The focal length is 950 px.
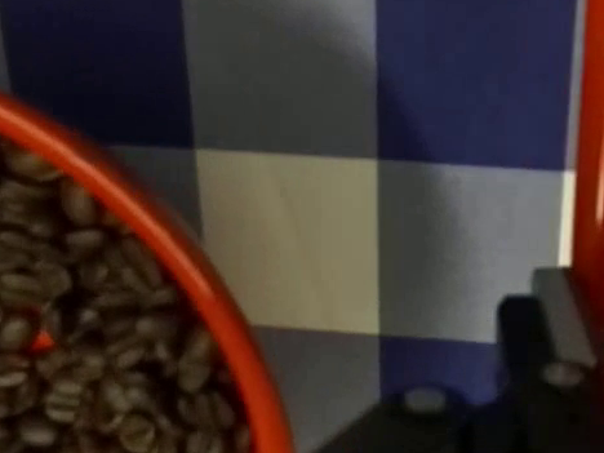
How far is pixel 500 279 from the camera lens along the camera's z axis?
0.212m

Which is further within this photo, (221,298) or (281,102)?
(281,102)

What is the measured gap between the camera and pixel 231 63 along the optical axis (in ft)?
0.681

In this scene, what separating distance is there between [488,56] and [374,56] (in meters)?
0.024

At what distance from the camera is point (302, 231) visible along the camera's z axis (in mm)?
218

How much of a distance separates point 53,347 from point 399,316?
0.081 metres

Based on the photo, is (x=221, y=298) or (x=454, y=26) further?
(x=454, y=26)

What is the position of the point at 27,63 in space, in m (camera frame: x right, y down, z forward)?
(-0.059, -0.036, 0.219)

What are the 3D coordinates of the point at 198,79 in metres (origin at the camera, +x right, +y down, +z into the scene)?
(-0.022, -0.032, 0.211)

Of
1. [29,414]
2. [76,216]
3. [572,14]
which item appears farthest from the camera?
[29,414]

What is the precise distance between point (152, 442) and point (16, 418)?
0.137 ft

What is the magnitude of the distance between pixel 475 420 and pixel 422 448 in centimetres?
1.6

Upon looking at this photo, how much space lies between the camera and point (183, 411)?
209 mm

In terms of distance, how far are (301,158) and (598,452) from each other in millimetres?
122

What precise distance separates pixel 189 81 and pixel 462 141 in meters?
0.061

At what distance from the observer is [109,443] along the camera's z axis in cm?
22.5

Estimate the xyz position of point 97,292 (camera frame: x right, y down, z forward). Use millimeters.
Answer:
(-44, 14, 215)

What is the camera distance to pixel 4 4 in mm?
215

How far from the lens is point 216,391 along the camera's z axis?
0.206m

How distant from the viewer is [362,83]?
0.663ft

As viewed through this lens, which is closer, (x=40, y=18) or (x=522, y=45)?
(x=522, y=45)

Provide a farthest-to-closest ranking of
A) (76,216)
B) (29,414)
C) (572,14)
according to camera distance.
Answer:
(29,414) > (76,216) > (572,14)

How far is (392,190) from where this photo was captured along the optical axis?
21.0 centimetres
